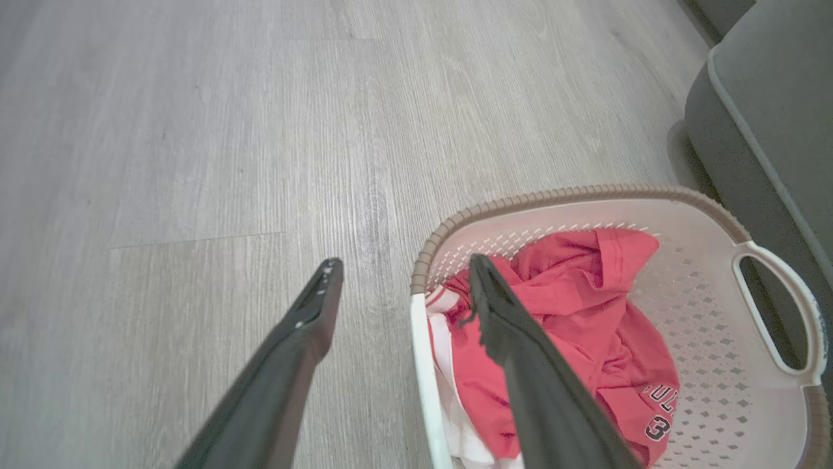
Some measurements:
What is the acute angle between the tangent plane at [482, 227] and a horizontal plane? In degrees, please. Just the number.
73
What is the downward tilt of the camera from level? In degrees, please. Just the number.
69
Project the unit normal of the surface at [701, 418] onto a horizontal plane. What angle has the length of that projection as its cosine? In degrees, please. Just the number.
8
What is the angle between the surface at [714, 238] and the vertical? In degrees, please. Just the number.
26
